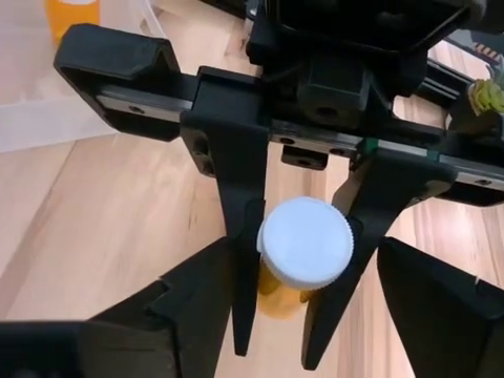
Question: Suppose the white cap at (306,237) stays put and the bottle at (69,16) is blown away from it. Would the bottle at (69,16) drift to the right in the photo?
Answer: no

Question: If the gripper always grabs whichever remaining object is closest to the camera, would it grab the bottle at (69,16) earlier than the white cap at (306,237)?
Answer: no

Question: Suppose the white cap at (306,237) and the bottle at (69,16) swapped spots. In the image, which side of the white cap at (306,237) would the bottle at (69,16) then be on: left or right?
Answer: right

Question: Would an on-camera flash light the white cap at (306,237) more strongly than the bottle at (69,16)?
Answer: yes

